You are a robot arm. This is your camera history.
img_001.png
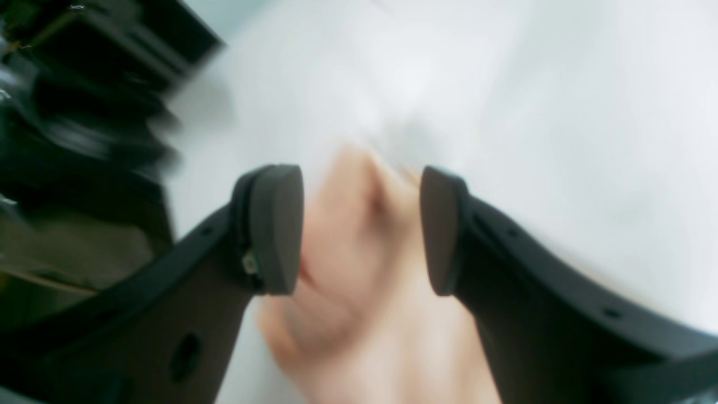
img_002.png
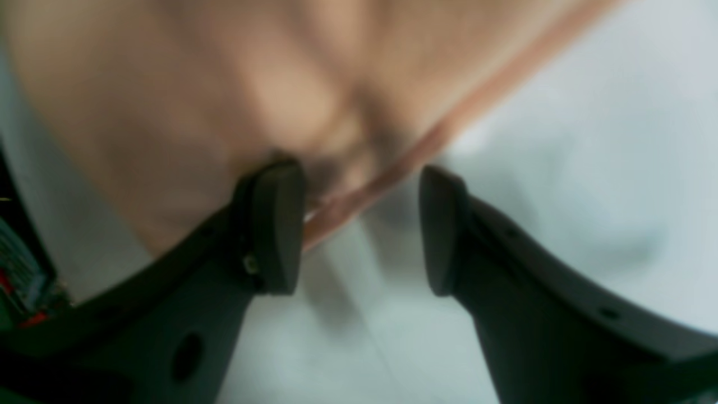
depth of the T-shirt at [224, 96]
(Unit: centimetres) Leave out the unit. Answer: 13.1
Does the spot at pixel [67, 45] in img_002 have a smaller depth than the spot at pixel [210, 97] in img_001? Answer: Yes
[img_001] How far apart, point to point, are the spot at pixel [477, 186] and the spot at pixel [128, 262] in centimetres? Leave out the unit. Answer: 88.8
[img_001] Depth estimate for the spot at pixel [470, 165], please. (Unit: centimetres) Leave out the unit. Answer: 30.0
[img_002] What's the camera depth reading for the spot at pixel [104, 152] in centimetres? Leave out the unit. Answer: 13.6
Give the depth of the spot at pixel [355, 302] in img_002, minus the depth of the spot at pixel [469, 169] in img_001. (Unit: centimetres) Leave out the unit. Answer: -14.7
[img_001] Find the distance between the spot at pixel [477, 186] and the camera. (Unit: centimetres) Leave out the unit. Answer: 29.1
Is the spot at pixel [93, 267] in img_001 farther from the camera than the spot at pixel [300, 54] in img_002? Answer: Yes
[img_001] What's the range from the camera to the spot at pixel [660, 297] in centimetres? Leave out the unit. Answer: 21.9
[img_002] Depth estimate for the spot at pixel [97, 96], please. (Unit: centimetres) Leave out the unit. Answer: 13.2
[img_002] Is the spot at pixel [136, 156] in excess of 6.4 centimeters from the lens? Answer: Yes
